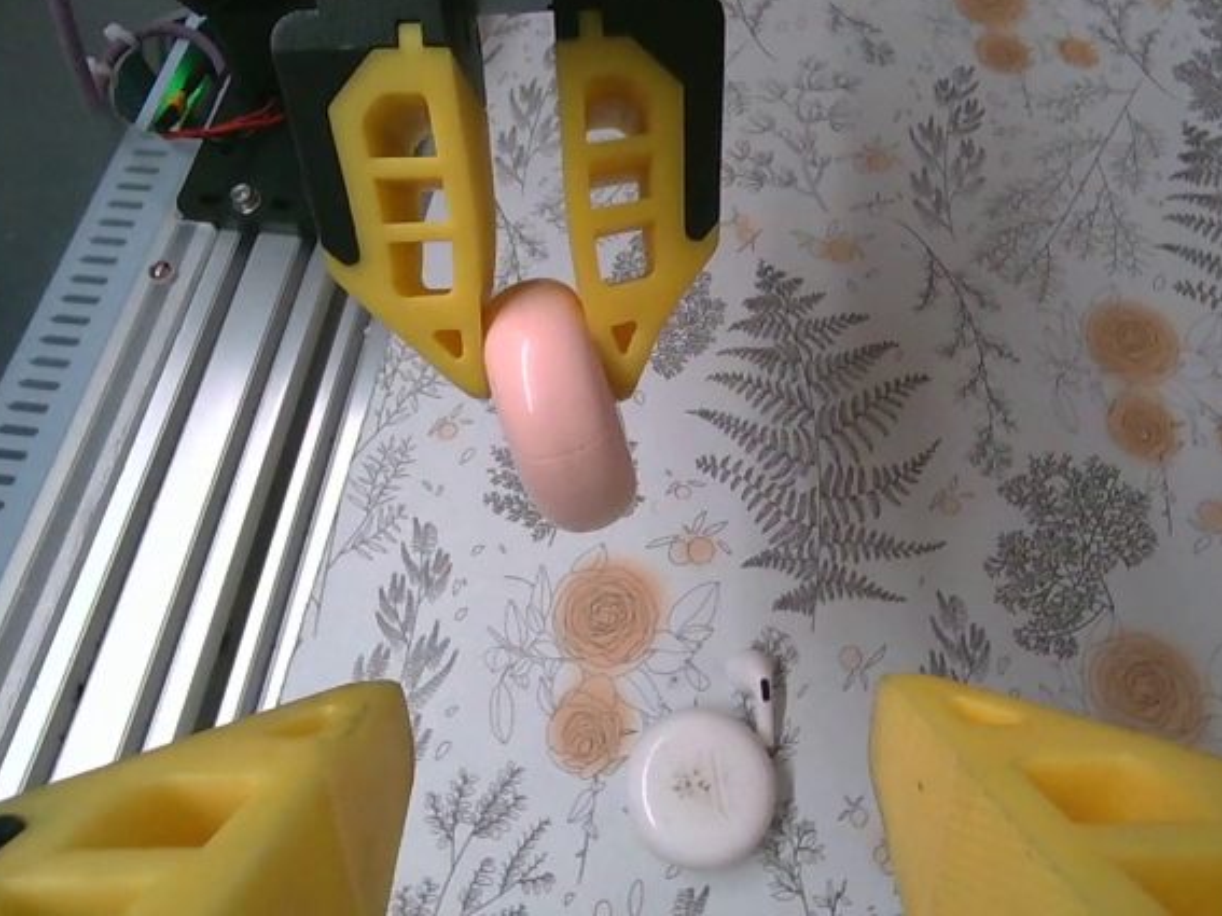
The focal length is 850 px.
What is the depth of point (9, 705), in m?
0.30
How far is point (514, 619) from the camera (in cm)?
31.3
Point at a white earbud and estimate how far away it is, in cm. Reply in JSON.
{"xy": [759, 688], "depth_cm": 28.9}
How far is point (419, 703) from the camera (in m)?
0.30
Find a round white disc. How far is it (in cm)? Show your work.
Location: (703, 794)
Edges: (630, 789), (774, 789)
Apparent span = 774 − 630 = 144 px
True span ≈ 4.7 cm
Depth = focal length × true span / apparent span = 850 × 4.7 / 144 = 27.7 cm
